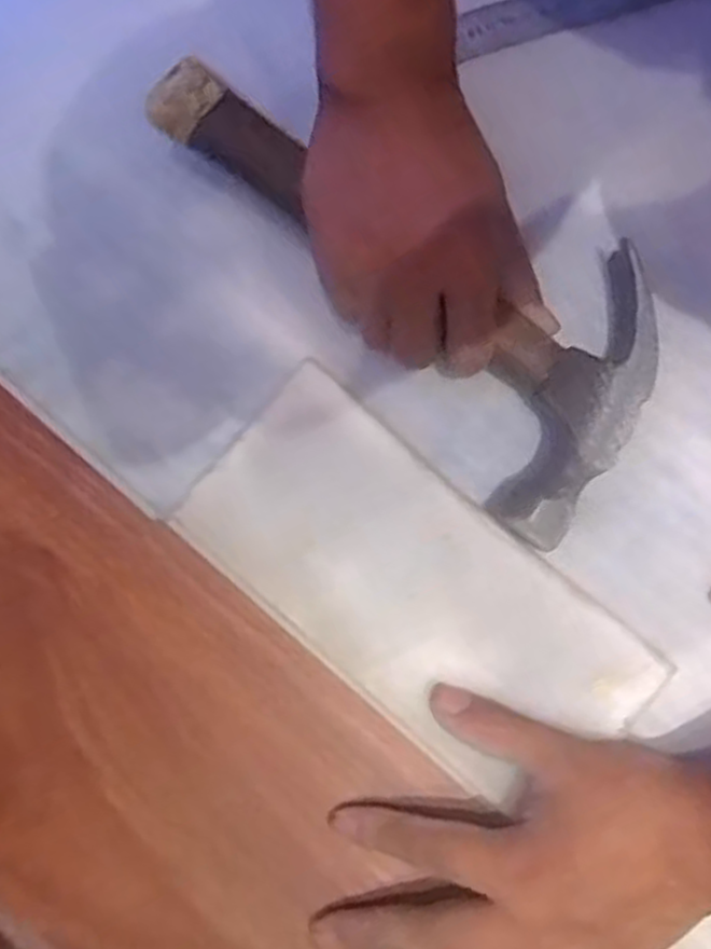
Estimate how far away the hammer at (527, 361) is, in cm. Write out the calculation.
Edge pixels: (179, 60), (575, 514)
Physical size across the view ≈ 29.9 cm
Size in the image = sqrt((575 - 179)^2 + (514 - 60)^2) = 602 px
Focal length ≈ 850 px
Depth = focal length * physical size / size in the image = 850 * 29.9 / 602 = 42.2 cm
